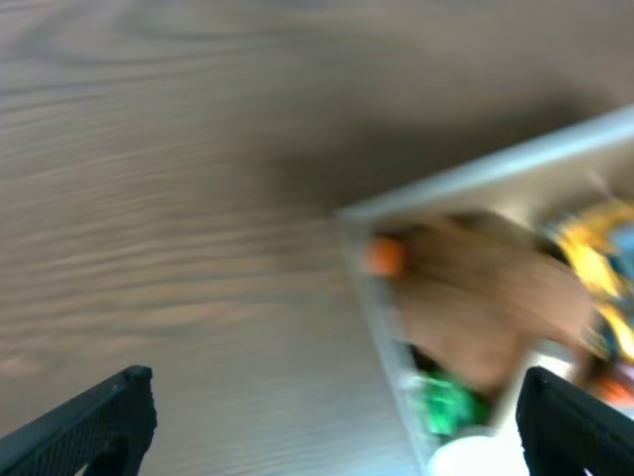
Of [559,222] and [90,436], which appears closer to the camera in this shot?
[90,436]

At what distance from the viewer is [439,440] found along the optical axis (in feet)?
0.69

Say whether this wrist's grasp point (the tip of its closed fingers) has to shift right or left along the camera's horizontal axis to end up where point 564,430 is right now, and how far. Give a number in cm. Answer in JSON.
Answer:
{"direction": "right", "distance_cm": 4.4}

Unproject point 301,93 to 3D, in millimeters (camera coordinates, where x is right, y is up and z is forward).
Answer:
(-11, 108, 320)

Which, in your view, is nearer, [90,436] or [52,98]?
[90,436]

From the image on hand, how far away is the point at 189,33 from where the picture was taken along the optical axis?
1.107 ft

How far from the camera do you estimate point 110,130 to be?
323mm

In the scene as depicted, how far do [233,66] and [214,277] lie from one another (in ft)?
0.53

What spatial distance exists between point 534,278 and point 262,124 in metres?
0.21

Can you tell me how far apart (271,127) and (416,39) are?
0.13 meters

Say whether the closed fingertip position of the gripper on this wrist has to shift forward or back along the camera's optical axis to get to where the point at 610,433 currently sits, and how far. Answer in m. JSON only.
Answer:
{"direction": "back", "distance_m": 0.030}

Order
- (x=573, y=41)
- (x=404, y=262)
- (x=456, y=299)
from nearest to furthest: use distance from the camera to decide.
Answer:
(x=456, y=299), (x=404, y=262), (x=573, y=41)

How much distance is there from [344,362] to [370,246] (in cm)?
10.0

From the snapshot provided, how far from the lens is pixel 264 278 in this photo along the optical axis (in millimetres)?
291

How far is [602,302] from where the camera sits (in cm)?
23.3

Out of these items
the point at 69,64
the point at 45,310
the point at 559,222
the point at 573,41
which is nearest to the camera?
the point at 559,222

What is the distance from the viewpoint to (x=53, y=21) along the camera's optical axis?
348 millimetres

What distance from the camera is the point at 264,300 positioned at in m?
0.29

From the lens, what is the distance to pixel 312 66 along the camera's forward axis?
324 mm

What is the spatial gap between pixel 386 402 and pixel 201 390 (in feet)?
0.39

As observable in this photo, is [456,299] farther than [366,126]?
No

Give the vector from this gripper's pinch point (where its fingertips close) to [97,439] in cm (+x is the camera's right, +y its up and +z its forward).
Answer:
(-4.1, -0.2, -1.8)

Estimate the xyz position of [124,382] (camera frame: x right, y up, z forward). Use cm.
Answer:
(-3.8, -2.9, 8.7)

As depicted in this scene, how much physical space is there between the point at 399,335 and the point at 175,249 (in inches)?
6.72

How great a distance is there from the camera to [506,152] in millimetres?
300

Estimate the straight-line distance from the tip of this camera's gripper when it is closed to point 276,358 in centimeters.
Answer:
19.1

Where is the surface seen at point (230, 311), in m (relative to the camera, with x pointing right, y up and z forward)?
(-0.057, -0.049, 0.287)
